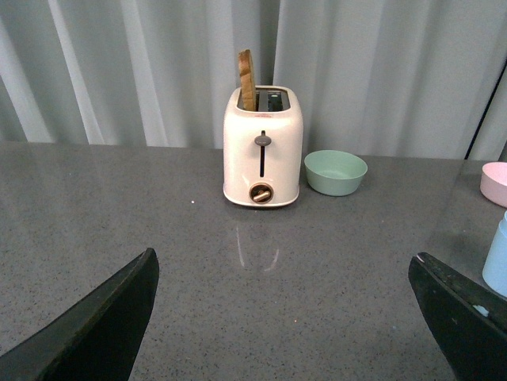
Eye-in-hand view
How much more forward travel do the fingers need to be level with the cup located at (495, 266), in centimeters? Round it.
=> 23 centimeters
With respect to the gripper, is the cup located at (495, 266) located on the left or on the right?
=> right
